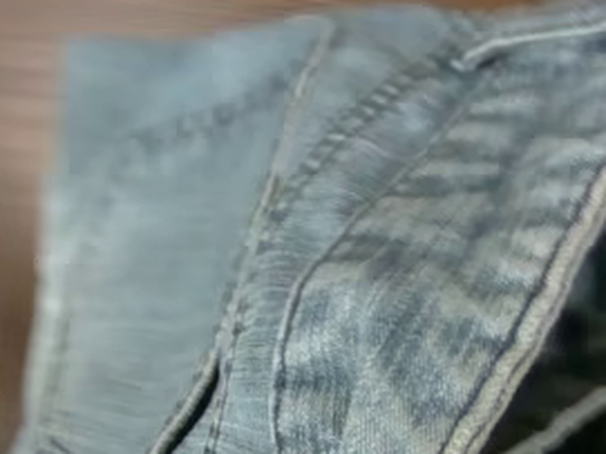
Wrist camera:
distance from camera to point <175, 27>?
Around 12.1 inches.

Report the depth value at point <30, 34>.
It's roughly 13.1 inches from the lens.

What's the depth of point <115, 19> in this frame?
Its depth is about 12.5 inches.

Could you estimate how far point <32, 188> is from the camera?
Maybe 13.0 inches.

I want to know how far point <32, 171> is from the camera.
I'd say 13.0 inches.

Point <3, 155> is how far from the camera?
It's about 13.3 inches away.

